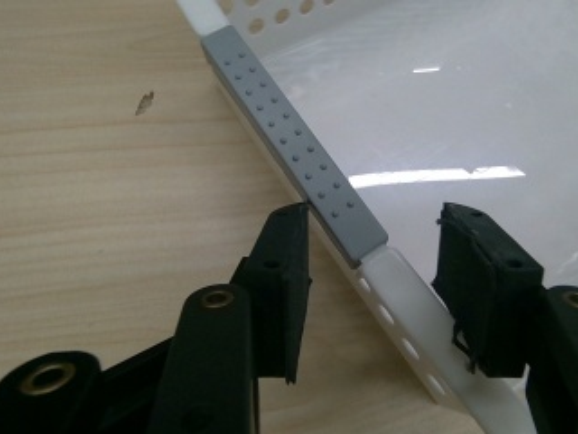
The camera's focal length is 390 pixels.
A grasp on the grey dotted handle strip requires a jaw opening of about 1.5 cm.
